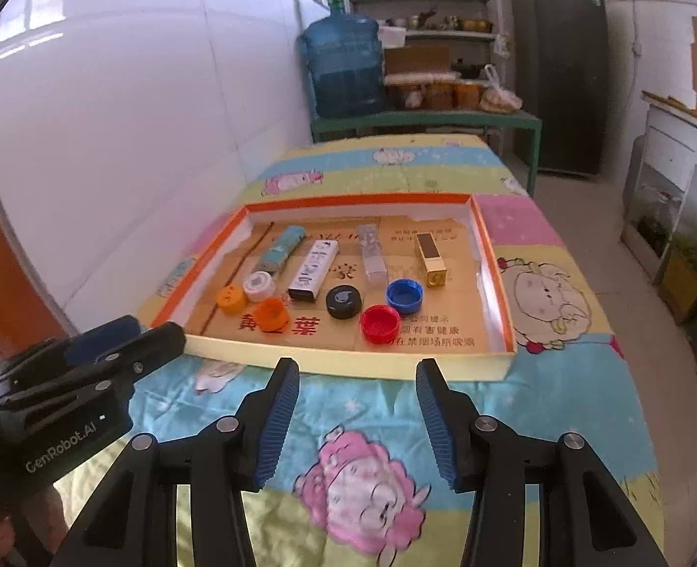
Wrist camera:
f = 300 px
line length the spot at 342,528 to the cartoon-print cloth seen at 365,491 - 2.8cm
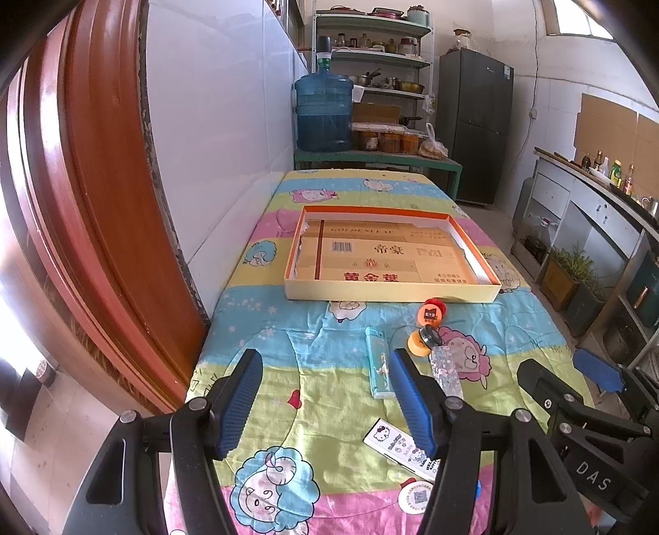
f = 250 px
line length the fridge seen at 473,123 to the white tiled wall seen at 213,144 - 217.3cm
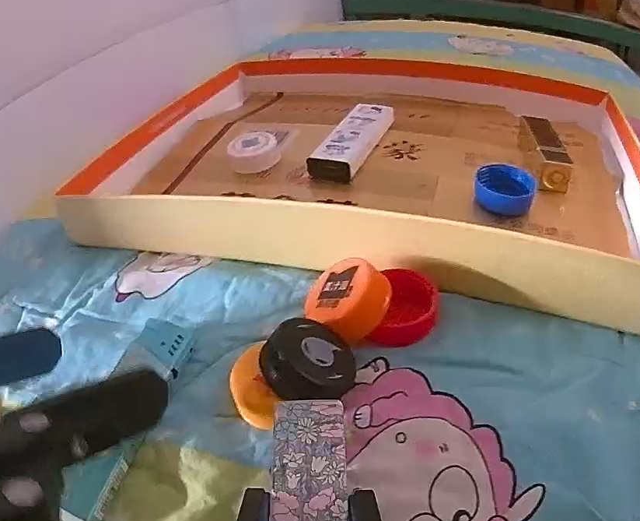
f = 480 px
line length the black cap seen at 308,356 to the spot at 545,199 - 16.4cm
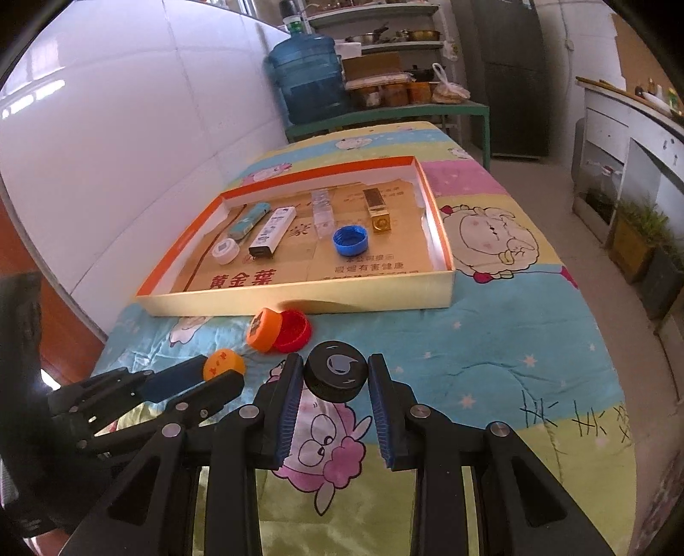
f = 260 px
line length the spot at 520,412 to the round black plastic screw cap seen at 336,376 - 10.5cm
